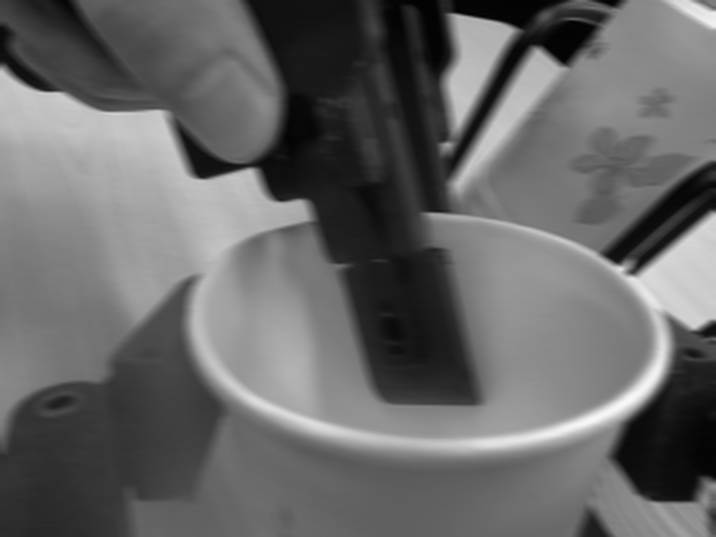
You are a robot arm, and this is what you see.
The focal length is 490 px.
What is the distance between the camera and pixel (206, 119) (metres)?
~0.076 m.
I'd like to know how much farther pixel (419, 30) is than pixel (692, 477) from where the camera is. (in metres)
~0.044 m.
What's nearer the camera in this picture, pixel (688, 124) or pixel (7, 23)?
Pixel (7, 23).
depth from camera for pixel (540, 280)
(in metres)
~0.091 m.
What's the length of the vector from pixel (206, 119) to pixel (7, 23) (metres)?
~0.065 m.
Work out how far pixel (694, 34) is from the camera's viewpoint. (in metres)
~0.131 m.
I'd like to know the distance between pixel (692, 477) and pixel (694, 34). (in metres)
~0.118 m.
